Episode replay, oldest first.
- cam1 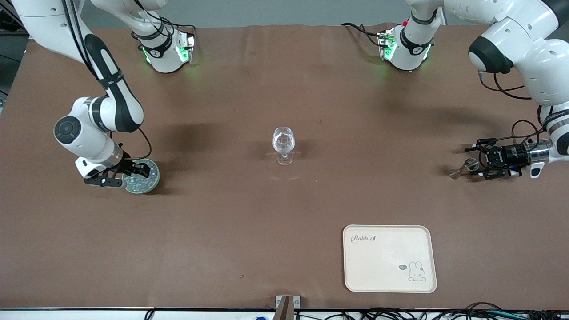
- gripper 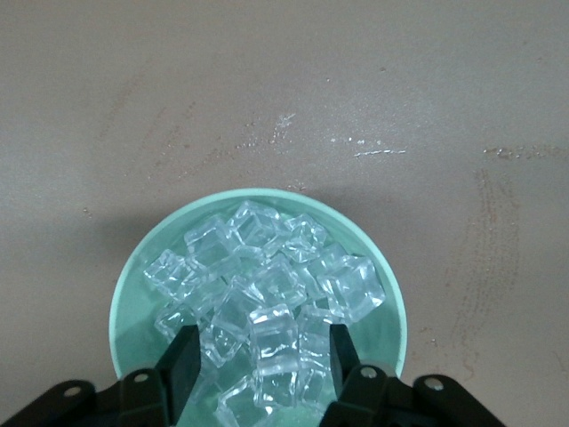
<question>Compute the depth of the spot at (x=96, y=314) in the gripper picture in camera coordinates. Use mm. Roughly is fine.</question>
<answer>210</answer>
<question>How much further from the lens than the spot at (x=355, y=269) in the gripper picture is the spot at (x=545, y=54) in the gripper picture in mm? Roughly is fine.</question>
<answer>33</answer>
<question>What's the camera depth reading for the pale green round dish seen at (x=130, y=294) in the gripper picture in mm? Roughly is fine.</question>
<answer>157</answer>
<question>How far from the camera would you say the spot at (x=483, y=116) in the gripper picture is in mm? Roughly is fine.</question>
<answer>196</answer>
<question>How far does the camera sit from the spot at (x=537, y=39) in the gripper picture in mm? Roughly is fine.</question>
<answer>191</answer>
